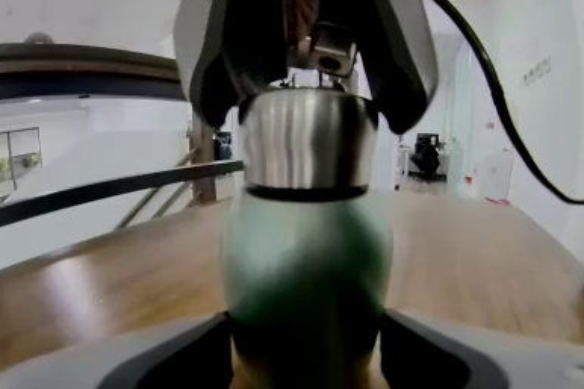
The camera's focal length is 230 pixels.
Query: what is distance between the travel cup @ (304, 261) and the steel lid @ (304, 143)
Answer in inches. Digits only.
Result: 1.5
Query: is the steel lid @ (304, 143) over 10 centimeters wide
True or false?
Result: False
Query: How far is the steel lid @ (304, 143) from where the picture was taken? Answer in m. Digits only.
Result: 0.071
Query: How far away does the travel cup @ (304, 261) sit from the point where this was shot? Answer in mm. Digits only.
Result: 73
